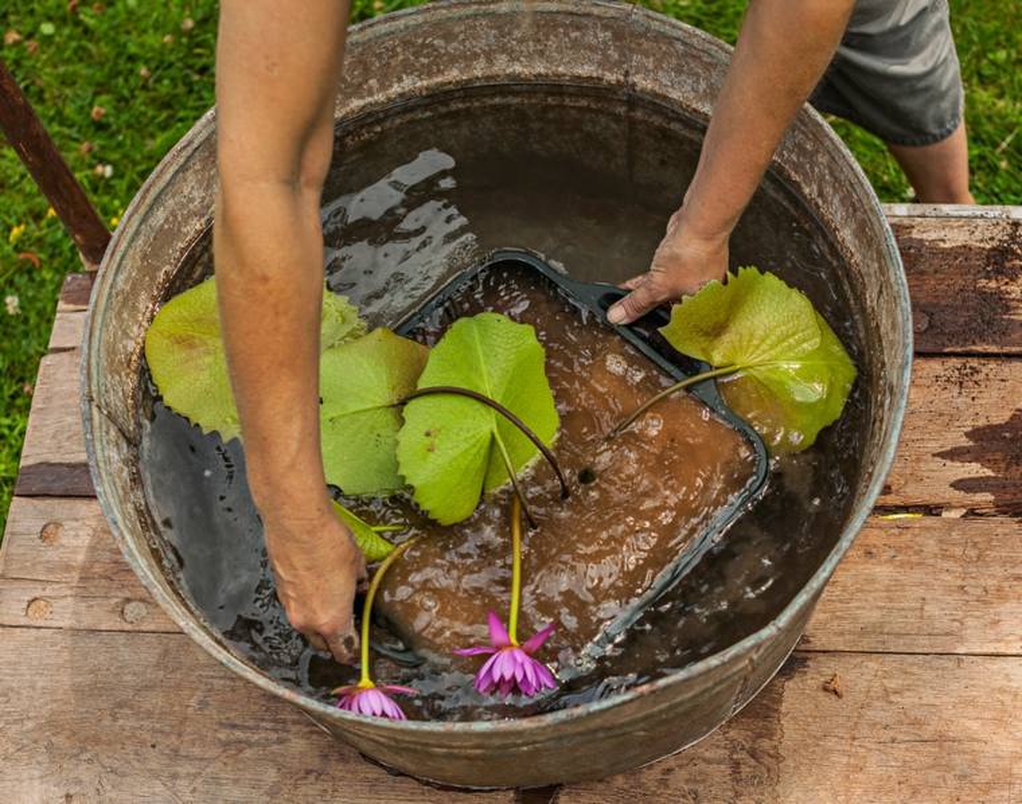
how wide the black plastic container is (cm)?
Close to 27 centimetres.
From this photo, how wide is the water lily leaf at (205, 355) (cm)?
16 centimetres wide.
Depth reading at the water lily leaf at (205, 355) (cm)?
Looks like 117 centimetres.
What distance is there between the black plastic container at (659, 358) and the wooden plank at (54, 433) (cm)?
Somewhere around 49 centimetres.
